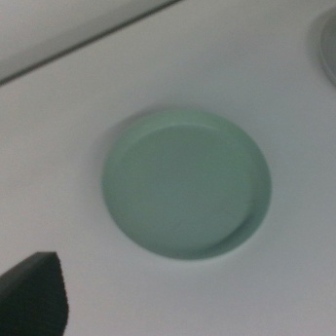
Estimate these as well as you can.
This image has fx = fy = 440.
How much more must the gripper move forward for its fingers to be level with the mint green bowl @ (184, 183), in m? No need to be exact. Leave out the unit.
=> 0.36
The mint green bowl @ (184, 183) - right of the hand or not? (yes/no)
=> No.
